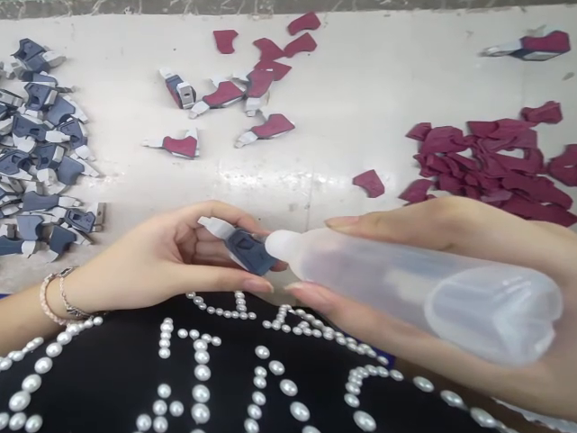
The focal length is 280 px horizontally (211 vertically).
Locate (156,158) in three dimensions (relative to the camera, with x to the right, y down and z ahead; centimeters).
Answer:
(-12.7, -7.7, 26.8)

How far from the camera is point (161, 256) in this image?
0.560 feet

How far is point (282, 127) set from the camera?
29.4 centimetres

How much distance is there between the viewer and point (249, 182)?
30.7 centimetres

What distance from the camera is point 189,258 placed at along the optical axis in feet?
0.704

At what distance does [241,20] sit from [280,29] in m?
0.042

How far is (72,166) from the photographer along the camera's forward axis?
0.225 metres

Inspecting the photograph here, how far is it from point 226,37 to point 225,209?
0.254 metres

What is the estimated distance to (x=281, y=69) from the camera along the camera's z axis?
0.984ft

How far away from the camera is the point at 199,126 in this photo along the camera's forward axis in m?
0.278

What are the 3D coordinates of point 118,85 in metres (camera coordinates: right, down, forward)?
(-0.163, -0.183, 0.241)

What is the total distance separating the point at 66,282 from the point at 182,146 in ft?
0.624

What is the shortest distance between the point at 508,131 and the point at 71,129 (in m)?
0.435

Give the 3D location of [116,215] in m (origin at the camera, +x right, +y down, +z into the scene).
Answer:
(-0.170, 0.003, 0.262)

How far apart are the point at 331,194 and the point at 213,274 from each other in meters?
0.198

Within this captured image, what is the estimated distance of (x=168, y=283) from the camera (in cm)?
16.7

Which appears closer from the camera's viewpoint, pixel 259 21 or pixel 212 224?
pixel 212 224

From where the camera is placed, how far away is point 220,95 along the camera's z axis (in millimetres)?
268

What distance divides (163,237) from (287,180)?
0.597ft
